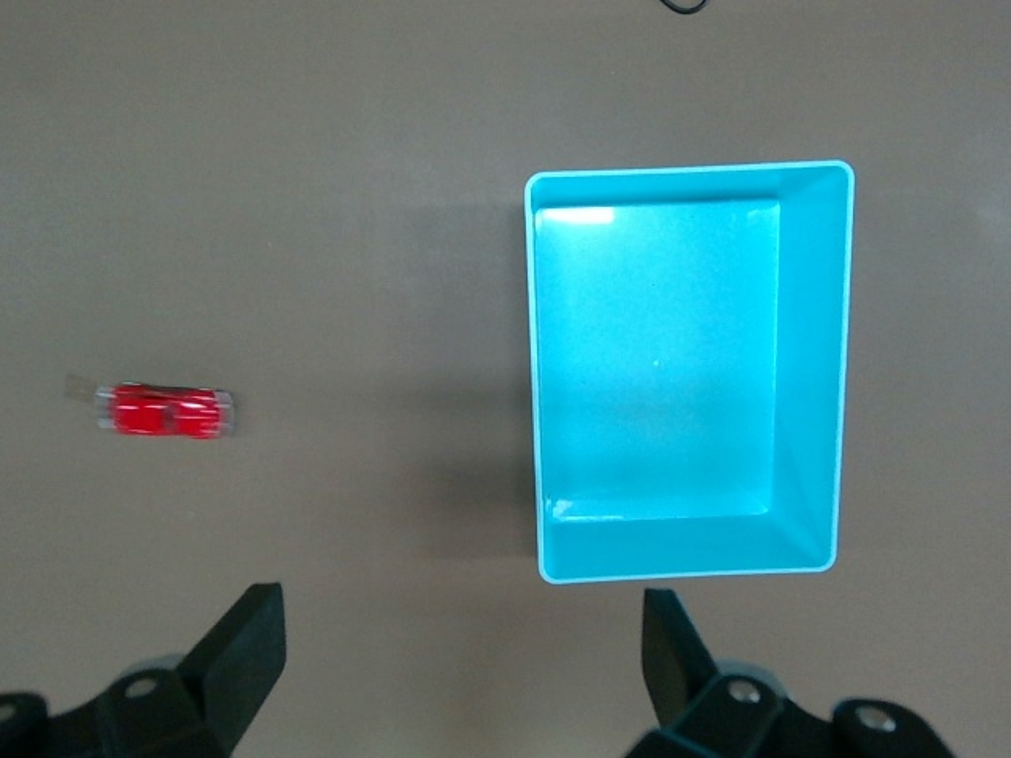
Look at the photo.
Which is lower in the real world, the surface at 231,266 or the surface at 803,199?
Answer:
The surface at 231,266
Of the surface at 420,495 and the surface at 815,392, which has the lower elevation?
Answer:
The surface at 420,495
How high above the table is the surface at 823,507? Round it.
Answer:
Approximately 0.09 meters
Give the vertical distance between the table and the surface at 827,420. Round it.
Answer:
Approximately 0.09 meters
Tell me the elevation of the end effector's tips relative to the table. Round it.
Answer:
Approximately 0.41 meters
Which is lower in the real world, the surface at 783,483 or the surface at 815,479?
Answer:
The surface at 783,483
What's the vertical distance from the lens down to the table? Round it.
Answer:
Approximately 0.56 meters
